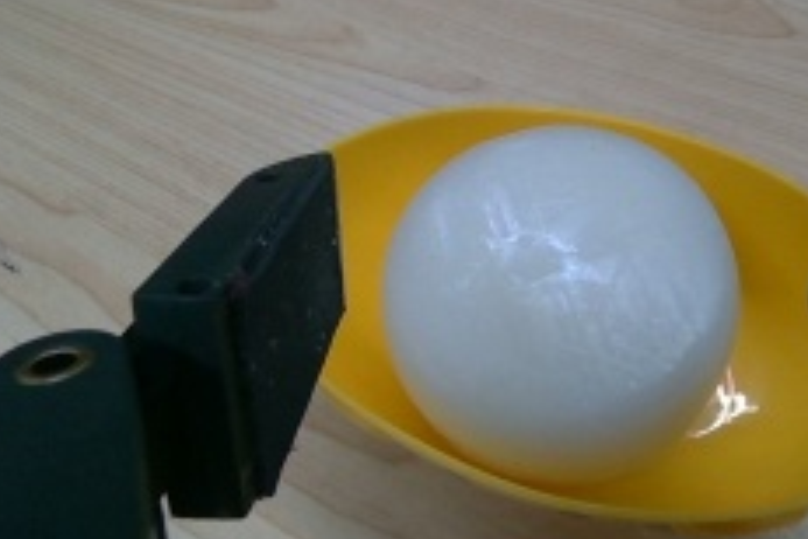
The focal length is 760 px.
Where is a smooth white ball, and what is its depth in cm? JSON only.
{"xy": [561, 274], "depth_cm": 12.9}
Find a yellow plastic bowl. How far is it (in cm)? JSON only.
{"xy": [792, 439], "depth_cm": 14.2}
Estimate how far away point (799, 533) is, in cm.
16.5
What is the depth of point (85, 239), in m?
0.219
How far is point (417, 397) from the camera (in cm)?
13.4
